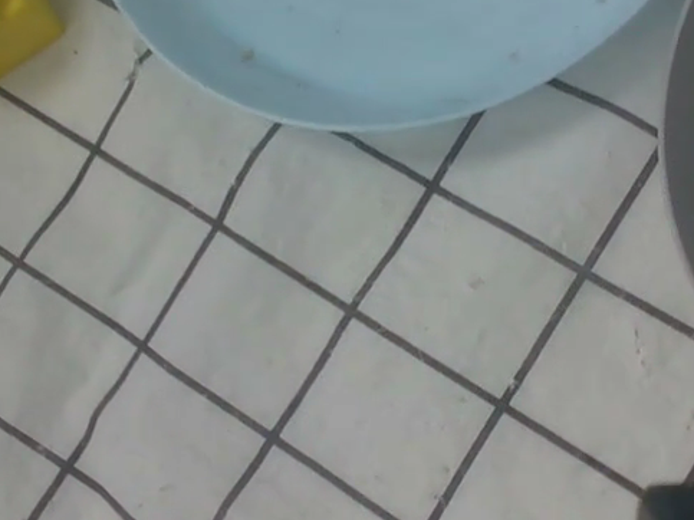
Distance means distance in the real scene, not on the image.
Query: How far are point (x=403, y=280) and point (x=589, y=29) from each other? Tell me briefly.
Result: Roughly 82 millimeters in a straight line.
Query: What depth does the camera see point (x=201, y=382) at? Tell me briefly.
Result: Roughly 360 millimeters.
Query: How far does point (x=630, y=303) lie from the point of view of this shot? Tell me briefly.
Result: Somewhere near 329 millimeters.
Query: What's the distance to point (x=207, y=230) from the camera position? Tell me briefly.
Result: Around 369 millimeters.
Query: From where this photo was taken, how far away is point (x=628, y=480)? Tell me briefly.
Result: Close to 320 millimeters.
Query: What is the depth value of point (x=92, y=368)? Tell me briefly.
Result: I'd estimate 371 millimeters.
